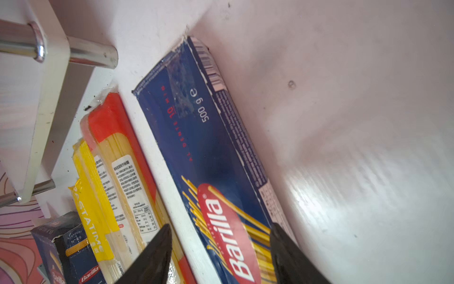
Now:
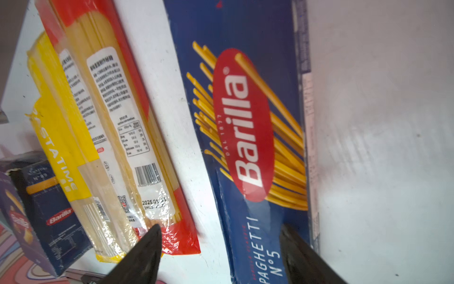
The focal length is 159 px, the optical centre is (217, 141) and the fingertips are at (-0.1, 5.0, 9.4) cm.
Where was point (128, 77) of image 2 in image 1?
[139, 173]
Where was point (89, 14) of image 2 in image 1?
[113, 135]
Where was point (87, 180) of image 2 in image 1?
[111, 246]
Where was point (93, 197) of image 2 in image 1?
[115, 259]
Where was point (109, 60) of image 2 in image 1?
[126, 164]
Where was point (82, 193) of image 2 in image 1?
[107, 254]
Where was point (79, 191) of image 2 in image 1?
[105, 253]
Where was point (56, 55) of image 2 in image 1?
[92, 156]
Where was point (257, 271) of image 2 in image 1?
out of view
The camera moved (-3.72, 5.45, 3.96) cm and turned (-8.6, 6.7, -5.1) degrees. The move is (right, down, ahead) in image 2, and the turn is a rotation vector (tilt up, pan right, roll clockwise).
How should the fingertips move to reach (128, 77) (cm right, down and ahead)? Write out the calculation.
Match in image 1: (139, 173)
Lens distortion: small, but non-square pixels can throw off triangulation
Depth ≈ 14.6 cm
Right of the camera ≈ -8.2 cm
Down from the camera ≈ -5.5 cm
Offset = (right, down, depth) - fingertips = (-8.2, -5.5, 14.6) - (-0.1, 5.0, 9.4) = (-8.1, -10.5, 5.2) cm
Would the fingertips close on that exact spot? no
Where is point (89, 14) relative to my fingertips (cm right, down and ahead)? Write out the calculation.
Match in image 1: (113, 135)
Lens distortion: small, but non-square pixels can throw off triangulation
Depth ≈ 13.5 cm
Right of the camera ≈ -10.9 cm
Down from the camera ≈ -10.1 cm
Offset = (right, down, depth) - fingertips = (-10.9, -10.1, 13.5) - (-0.1, 5.0, 9.4) = (-10.8, -15.1, 4.1) cm
Would the fingertips close on that exact spot? no
